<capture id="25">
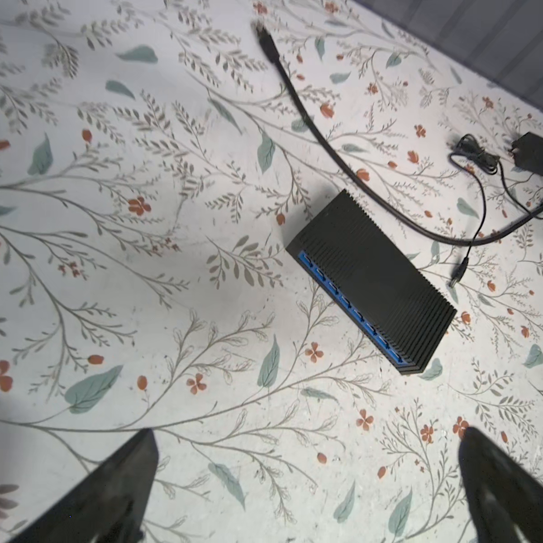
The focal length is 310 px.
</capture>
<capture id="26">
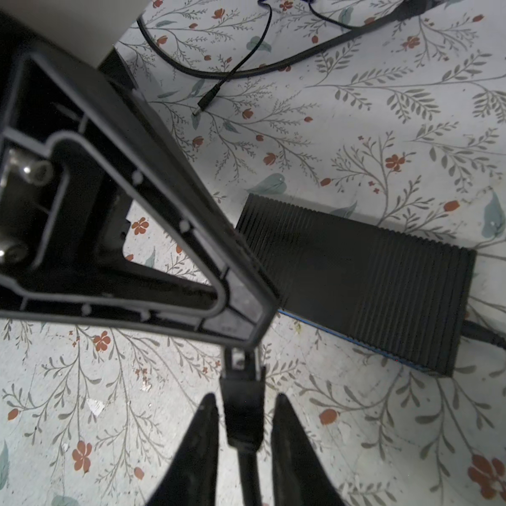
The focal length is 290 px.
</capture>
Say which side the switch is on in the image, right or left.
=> Right.
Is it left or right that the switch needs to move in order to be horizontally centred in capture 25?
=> Left.
